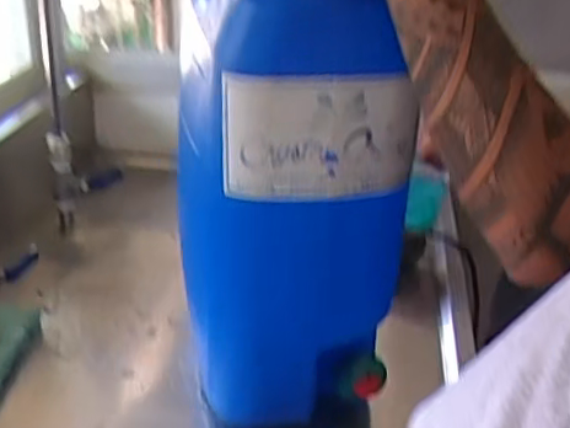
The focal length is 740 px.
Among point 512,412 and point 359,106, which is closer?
point 512,412

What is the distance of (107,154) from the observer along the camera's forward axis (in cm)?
122.7

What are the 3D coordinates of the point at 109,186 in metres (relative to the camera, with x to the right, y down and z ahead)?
(-0.251, -0.040, 1.057)

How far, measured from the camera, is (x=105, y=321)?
84.9 cm

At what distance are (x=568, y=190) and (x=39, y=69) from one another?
837mm

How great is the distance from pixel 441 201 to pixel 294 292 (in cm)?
54.5

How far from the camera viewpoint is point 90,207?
1043 mm

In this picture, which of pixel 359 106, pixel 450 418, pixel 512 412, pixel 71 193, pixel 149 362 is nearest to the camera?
pixel 512 412

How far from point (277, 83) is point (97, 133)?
2.770 ft

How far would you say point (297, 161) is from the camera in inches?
21.44

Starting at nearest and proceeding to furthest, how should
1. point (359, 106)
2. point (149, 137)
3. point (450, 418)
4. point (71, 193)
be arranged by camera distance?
point (450, 418), point (359, 106), point (71, 193), point (149, 137)

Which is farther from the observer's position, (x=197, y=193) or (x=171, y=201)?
(x=171, y=201)

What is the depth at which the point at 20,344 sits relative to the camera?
29.99 inches

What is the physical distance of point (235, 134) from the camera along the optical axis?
534 millimetres

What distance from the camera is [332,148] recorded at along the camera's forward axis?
21.47 inches

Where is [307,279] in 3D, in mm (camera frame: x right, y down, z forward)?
(21, 61, 677)

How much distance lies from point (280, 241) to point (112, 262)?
37.9 centimetres

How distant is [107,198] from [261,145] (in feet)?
1.86

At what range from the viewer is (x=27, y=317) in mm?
794

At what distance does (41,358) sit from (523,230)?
1.733ft

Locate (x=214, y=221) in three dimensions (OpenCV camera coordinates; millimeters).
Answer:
(-62, 7, 648)

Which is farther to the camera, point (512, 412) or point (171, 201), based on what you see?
point (171, 201)

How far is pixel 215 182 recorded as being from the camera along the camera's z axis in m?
0.63
